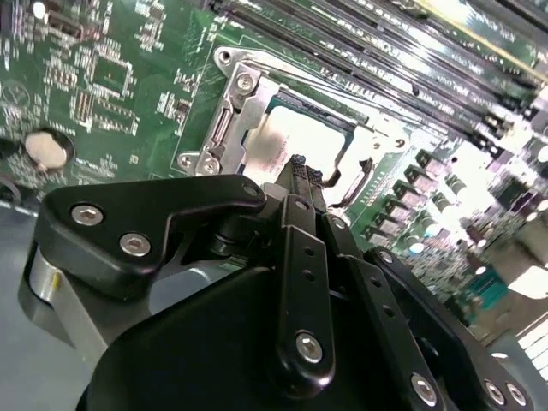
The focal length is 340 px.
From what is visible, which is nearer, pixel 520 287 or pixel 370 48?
pixel 370 48

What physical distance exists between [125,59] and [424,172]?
6.14 inches

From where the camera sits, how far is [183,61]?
15.2cm

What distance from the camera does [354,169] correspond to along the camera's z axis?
0.168 meters

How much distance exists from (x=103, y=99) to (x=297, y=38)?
96 millimetres

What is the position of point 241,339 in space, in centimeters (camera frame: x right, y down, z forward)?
(-0.6, 2.7, 6.6)

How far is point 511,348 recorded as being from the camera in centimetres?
19.6

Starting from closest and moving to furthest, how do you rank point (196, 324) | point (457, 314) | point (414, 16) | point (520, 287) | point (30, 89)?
point (196, 324), point (414, 16), point (30, 89), point (520, 287), point (457, 314)

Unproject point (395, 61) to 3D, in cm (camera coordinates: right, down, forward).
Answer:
(5.4, -6.3, 14.8)

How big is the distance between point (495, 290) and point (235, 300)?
207 mm

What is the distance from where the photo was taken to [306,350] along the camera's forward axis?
0.202 ft

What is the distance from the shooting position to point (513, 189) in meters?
0.181

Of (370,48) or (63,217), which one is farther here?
(370,48)

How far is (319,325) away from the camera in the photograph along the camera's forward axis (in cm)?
6.8

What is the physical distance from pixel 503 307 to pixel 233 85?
0.679ft

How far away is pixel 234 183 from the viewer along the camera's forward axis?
0.363 ft

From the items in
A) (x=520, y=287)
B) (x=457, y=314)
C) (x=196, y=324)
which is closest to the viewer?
(x=196, y=324)

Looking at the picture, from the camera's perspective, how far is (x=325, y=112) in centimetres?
16.1

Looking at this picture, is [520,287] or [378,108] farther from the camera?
[520,287]

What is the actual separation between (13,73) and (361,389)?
19.1 centimetres

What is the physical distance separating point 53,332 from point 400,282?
9.6cm

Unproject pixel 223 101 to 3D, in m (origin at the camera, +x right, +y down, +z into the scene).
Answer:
(-0.022, -0.047, 0.155)

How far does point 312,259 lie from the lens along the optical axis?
8.9 cm
